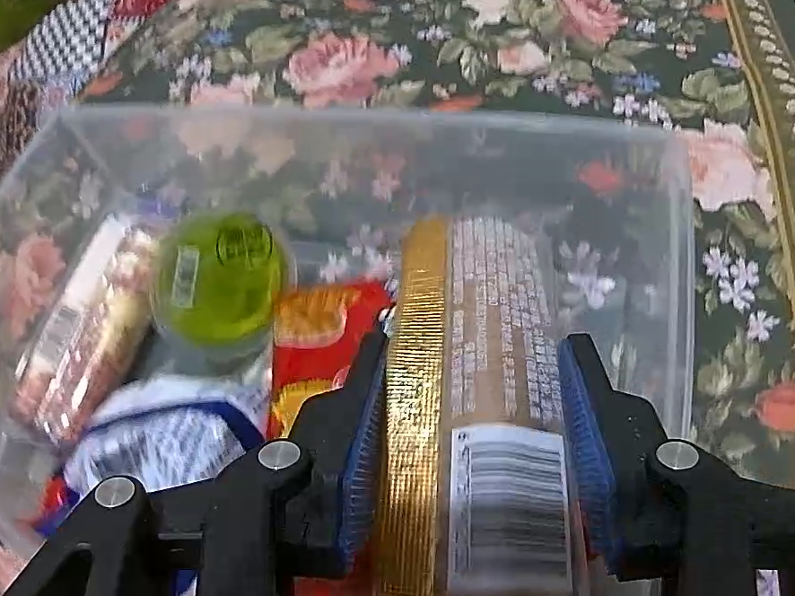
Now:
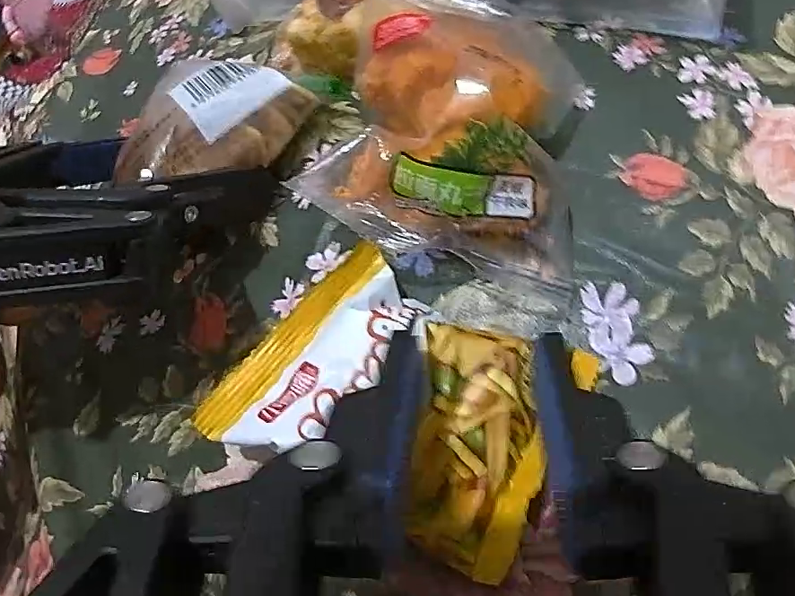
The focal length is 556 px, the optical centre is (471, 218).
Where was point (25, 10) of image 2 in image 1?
out of view
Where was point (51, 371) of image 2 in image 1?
out of view
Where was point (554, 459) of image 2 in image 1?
on the gripper
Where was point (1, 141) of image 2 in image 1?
out of view
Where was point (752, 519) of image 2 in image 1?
on the gripper
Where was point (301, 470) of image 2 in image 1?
on the gripper
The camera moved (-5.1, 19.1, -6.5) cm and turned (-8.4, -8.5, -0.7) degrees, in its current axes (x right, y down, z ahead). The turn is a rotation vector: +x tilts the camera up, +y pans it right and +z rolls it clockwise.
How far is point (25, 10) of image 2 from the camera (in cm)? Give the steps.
Match in image 1: out of view, so can't triangulate
Depth ≈ 71.0 cm
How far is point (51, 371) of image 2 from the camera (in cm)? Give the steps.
Match in image 1: out of view, so can't triangulate
Depth ≈ 16.1 cm
